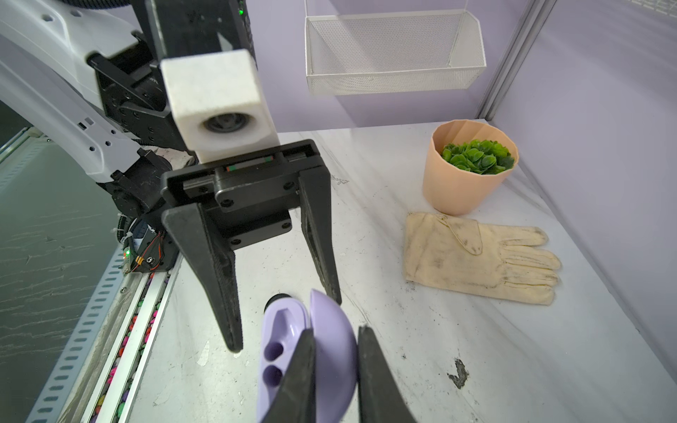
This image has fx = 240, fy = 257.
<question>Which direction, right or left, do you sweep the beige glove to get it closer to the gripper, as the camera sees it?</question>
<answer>left</answer>
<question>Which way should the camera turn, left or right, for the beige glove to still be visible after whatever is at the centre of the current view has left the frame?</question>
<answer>right</answer>
